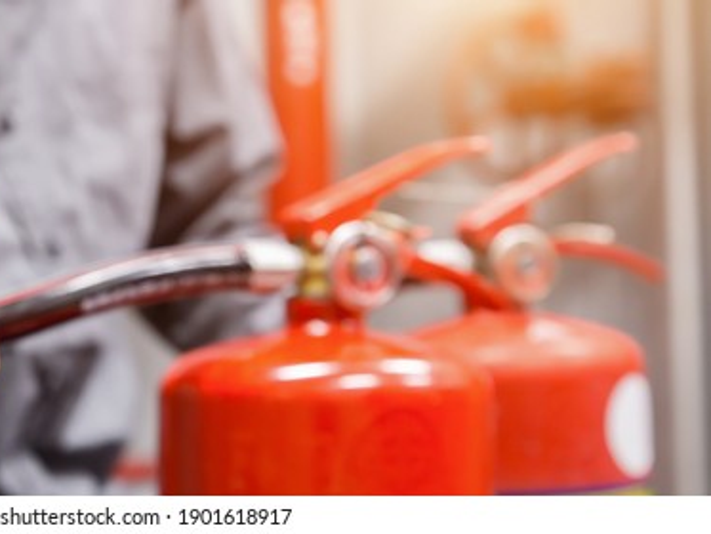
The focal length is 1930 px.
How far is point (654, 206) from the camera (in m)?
1.168
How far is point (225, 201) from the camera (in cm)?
110.6
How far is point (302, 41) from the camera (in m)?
1.138
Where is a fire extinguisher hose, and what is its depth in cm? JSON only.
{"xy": [71, 296], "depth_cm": 86.0}
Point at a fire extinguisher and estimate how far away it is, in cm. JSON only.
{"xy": [275, 378], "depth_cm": 86.3}
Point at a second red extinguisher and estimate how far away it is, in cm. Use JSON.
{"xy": [549, 351], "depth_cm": 97.8}
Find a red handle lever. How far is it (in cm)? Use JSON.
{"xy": [372, 185], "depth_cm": 93.8}
